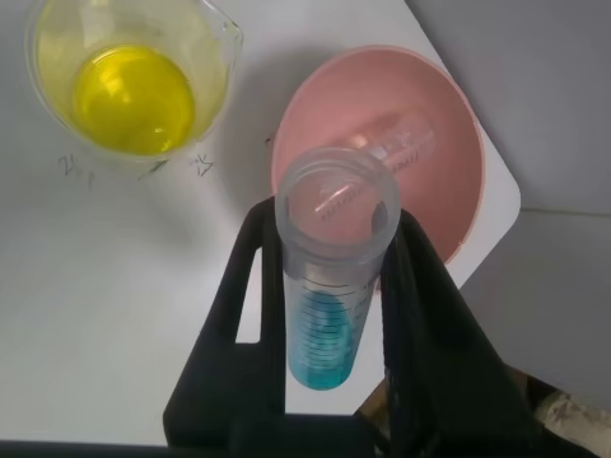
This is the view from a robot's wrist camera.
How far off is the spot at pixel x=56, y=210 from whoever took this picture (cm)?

Maybe 24.9 centimetres.

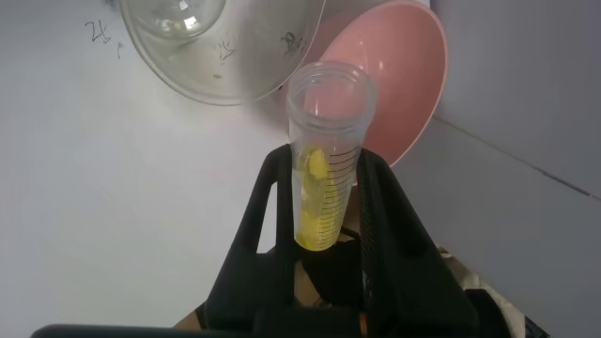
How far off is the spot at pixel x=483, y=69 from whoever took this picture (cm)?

Maybe 31.1 centimetres.

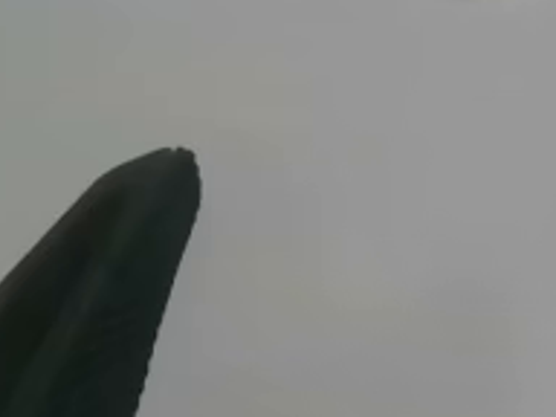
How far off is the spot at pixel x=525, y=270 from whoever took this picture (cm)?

Maybe 29.4 centimetres.

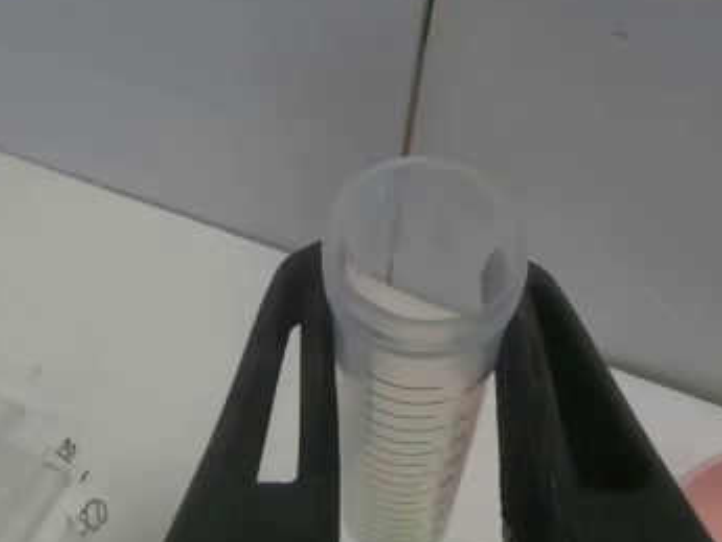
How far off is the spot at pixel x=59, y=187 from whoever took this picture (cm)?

Maybe 46.2 centimetres.

